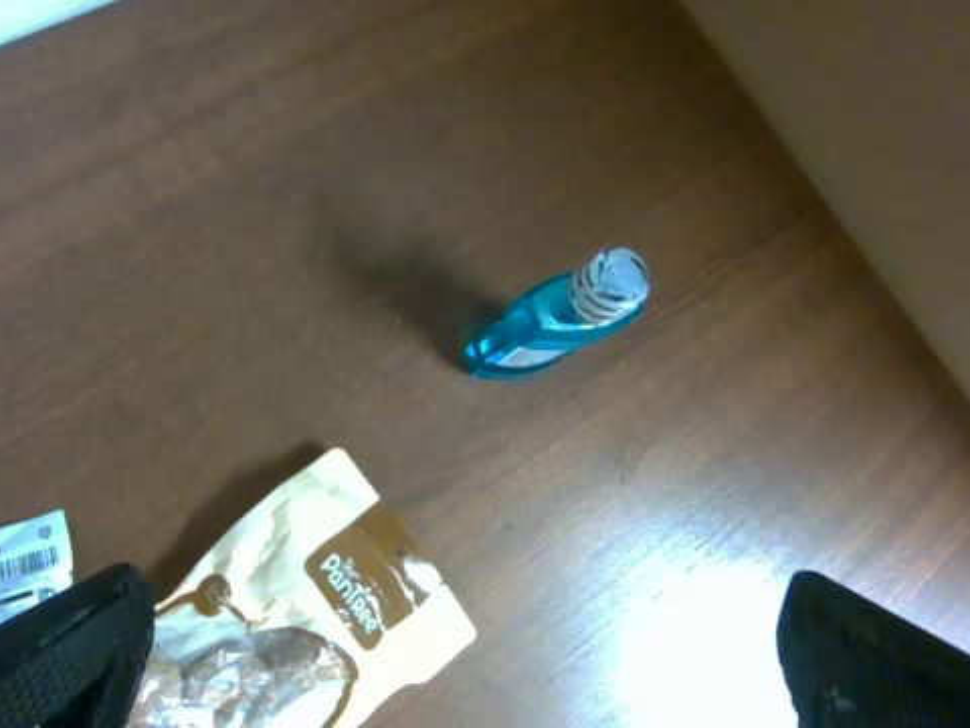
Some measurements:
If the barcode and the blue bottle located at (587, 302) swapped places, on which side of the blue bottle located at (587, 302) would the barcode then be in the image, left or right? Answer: right
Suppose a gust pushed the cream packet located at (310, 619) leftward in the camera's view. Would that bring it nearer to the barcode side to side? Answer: yes
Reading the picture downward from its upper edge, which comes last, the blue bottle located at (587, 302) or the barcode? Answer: the barcode
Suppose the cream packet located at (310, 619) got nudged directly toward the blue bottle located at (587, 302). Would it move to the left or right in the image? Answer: right
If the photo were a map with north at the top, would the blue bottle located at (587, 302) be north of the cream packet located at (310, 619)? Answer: yes
